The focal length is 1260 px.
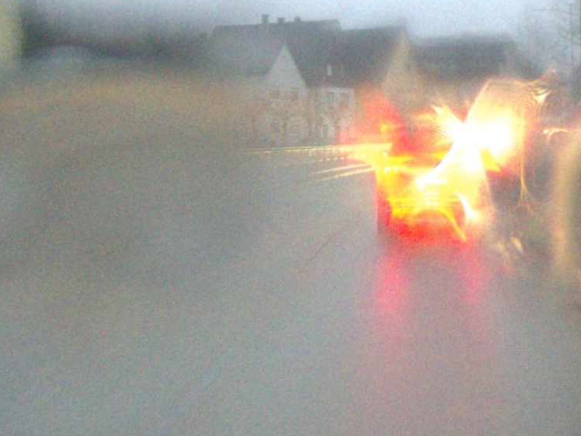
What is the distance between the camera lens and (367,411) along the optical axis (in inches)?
287

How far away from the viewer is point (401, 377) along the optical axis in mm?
8308

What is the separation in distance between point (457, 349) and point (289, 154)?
35689 mm

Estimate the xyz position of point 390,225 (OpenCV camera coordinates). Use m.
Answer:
(1.58, 0.11, 19.96)

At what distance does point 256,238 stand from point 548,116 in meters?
25.9

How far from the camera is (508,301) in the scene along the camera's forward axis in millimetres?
12316

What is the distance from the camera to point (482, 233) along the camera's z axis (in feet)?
65.0

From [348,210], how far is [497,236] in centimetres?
241

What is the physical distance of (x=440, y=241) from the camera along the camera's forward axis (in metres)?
19.9

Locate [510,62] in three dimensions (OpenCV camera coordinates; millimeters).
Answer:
(7627, -5151, 43049)

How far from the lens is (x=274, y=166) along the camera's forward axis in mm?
42282

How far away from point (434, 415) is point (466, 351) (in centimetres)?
210

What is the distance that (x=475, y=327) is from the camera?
10463mm

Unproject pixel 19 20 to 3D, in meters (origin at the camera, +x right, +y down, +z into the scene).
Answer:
(-13.95, -9.77, 66.59)

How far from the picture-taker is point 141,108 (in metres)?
62.4

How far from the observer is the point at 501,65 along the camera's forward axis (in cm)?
4343

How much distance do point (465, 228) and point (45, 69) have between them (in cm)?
5972

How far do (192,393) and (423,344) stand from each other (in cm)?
245
